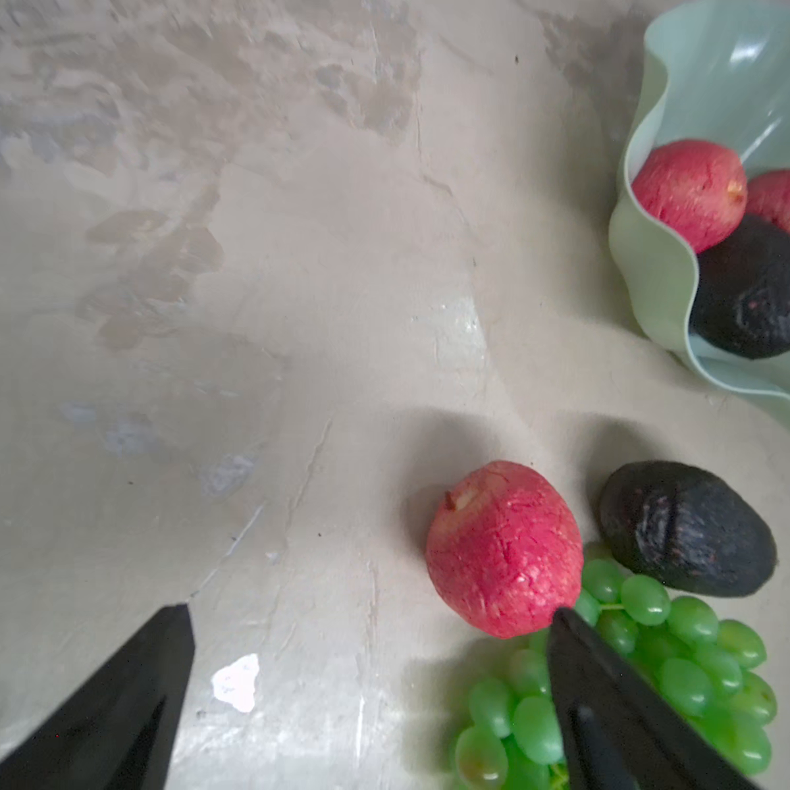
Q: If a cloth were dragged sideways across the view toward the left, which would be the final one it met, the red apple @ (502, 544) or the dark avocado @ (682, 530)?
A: the red apple
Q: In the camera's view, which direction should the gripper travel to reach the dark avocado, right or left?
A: right
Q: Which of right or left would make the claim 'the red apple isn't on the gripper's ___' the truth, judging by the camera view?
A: left
